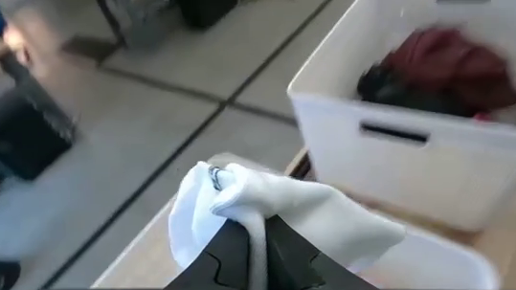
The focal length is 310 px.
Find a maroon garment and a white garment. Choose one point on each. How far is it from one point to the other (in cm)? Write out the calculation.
Maroon garment: at (440, 62), depth ≈ 48.7 cm
White garment: at (351, 234), depth ≈ 11.8 cm
Offset in the image plane ≈ 35.6 cm
Depth offset = 48.7 − 11.8 = 36.9 cm
Total distance = √(offset in the image plane² + depth offset²) = √(35.6² + 36.9²) = 51.3 cm
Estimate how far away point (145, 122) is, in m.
2.507
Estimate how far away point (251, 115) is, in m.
2.138
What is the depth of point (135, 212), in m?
1.893
